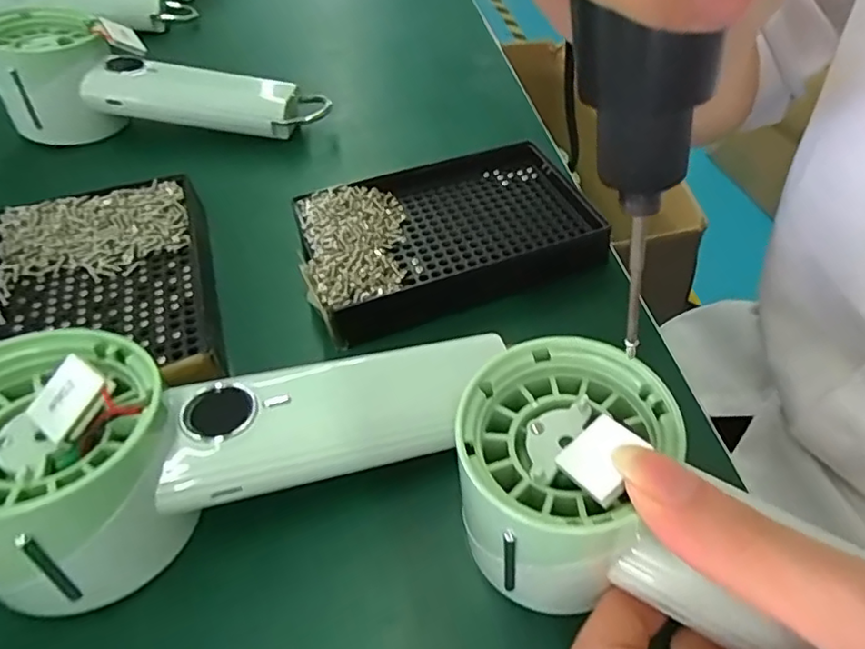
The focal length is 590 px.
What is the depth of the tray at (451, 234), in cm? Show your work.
Edges: (305, 282), (579, 192)
True size ≈ 14.6 cm
Apparent size = √((579 − 305)² + (282 − 192)²) = 288 px
Distance = focal length × true size ÷ apparent size = 590 × 14.6 ÷ 288 = 29.9 cm
